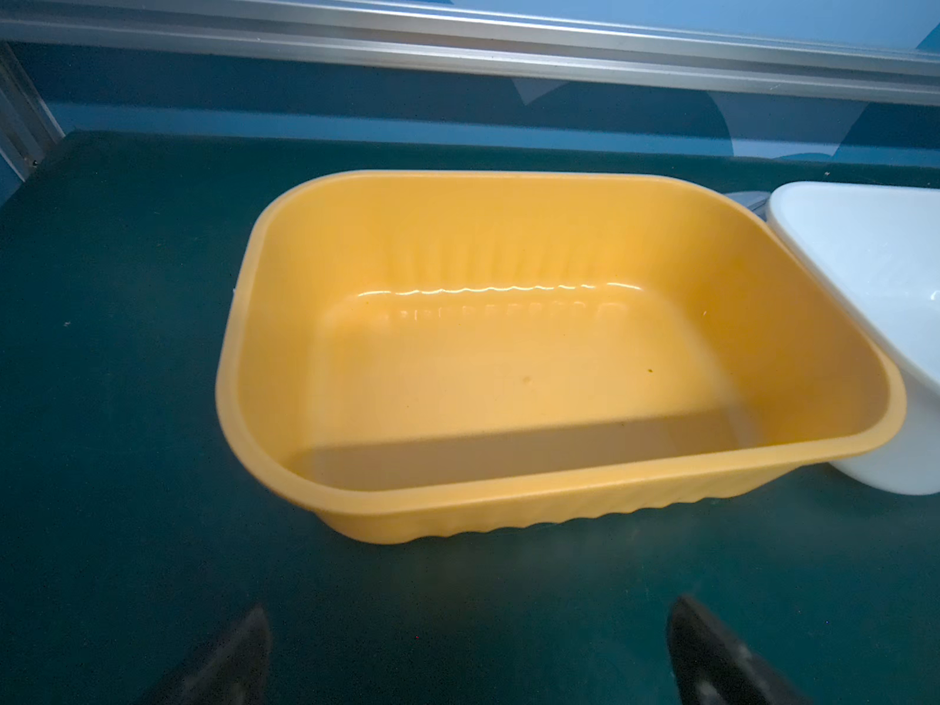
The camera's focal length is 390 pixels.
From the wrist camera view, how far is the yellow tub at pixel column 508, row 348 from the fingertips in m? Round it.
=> 0.14 m.
